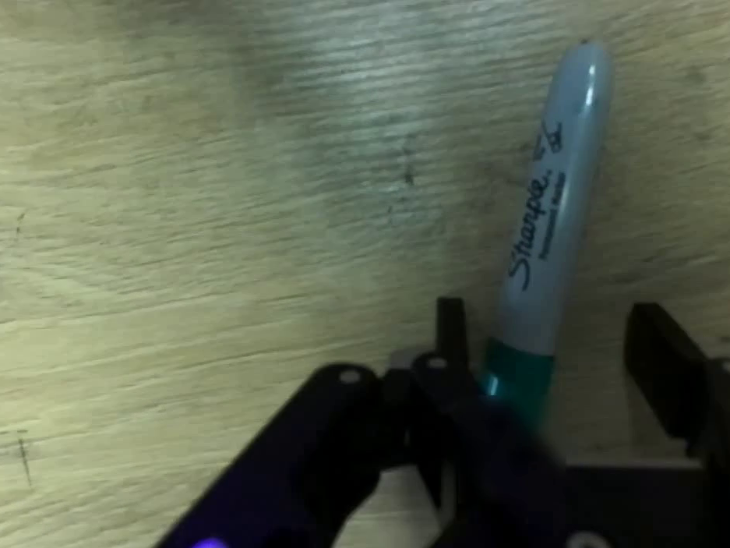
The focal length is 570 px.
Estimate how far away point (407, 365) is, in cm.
18.7
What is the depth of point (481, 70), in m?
0.175
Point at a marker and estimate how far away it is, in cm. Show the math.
Location: (575, 114)
Endpoints: (516, 225), (580, 238)
Apparent size = √((580 - 516)² + (238 - 225)²) = 65 px
Physical size ≈ 1.9 cm
Depth = focal length · physical size / apparent size = 570 · 1.9 / 65 = 16.7 cm
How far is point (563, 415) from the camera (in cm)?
18.7
